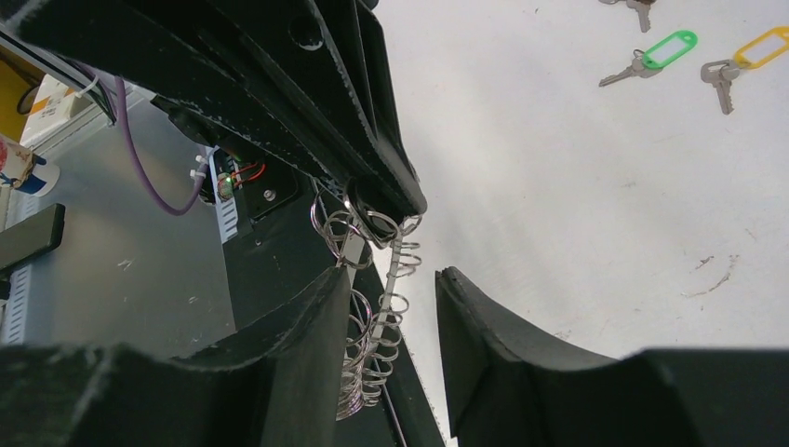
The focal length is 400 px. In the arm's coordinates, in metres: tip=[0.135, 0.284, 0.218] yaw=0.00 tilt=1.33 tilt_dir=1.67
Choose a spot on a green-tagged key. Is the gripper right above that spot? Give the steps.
Green-tagged key: at (677, 44)
Going straight down, the gripper lands at: (488, 348)
Gap right in the image ≈ 0.196 m
Gap up in the image ≈ 0.255 m
Image right, in the arm's axes = (cos(yaw), sin(yaw)) = (cos(0.00), sin(0.00)) = (1.000, 0.000)
Image up, in the arm's axes = (-sin(yaw), cos(yaw)) = (0.000, 1.000)
Move = gap right · image right + gap up · image up = 0.196 · (1.000, 0.000) + 0.255 · (0.000, 1.000) = (0.196, 0.255) m
Goal = tip + move = (0.135, 0.284) + (0.196, 0.255) = (0.331, 0.539) m
Distance to move = √(0.196² + 0.255²) = 0.322 m
Lined up (within 0.02 m)? 0.322 ≥ 0.02, so no
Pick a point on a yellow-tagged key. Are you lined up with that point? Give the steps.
Yellow-tagged key: at (765, 48)
Going straight down, the gripper lands at: (488, 348)
Gap right in the image ≈ 0.251 m
Gap up in the image ≈ 0.228 m
Image right, in the arm's axes = (cos(yaw), sin(yaw)) = (cos(0.00), sin(0.00)) = (1.000, 0.000)
Image up, in the arm's axes = (-sin(yaw), cos(yaw)) = (0.000, 1.000)
Move = gap right · image right + gap up · image up = 0.251 · (1.000, 0.000) + 0.228 · (0.000, 1.000) = (0.251, 0.228) m
Goal = tip + move = (0.135, 0.284) + (0.251, 0.228) = (0.386, 0.512) m
Distance to move = √(0.251² + 0.228²) = 0.339 m
Lined up (within 0.02 m)? 0.339 ≥ 0.02, so no
